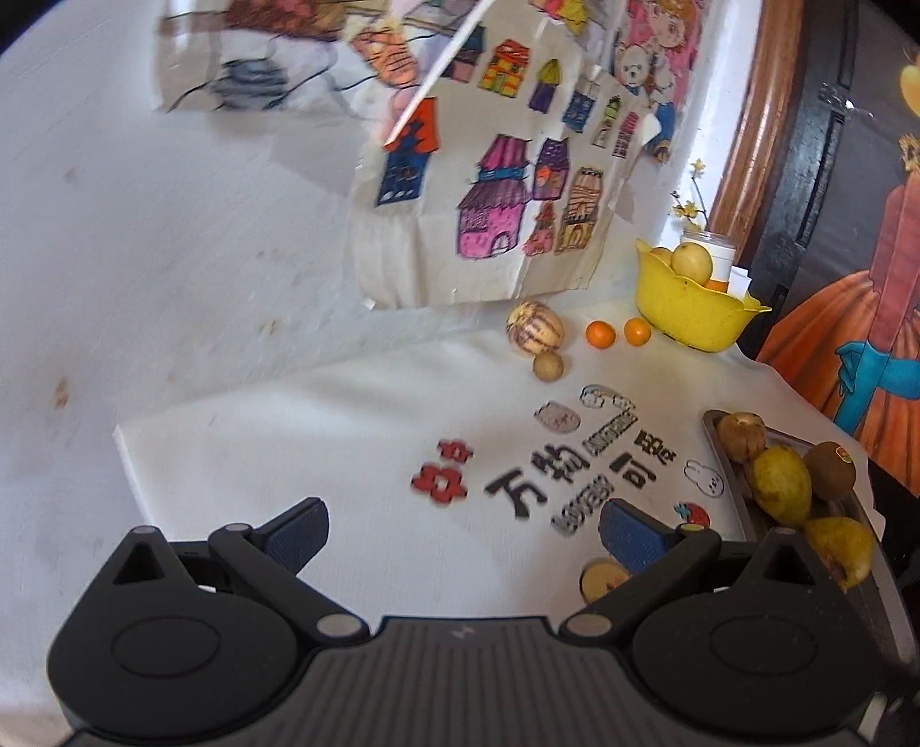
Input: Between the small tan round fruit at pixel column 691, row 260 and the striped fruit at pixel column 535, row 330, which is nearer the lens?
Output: striped fruit
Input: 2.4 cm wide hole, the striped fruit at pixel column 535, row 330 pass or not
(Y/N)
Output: N
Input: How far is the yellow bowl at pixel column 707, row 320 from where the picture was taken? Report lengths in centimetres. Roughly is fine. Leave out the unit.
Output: 48
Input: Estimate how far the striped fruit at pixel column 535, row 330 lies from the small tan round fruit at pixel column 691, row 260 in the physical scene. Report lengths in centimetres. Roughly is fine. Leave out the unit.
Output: 25
